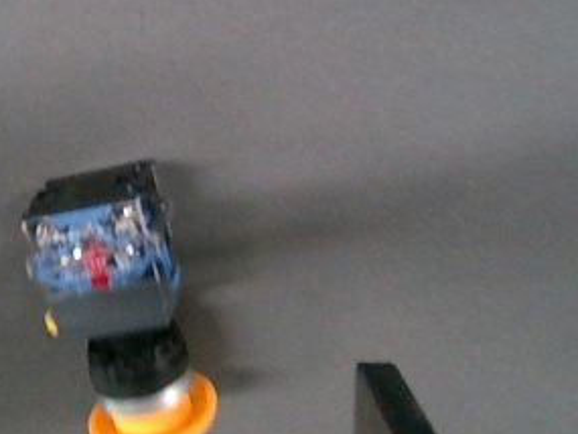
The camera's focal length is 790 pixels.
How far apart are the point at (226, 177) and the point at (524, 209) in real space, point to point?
8.6 centimetres
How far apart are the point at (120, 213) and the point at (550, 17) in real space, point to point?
12.5 centimetres
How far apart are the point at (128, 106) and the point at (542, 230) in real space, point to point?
12.5 centimetres
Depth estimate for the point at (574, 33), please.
21.8 centimetres
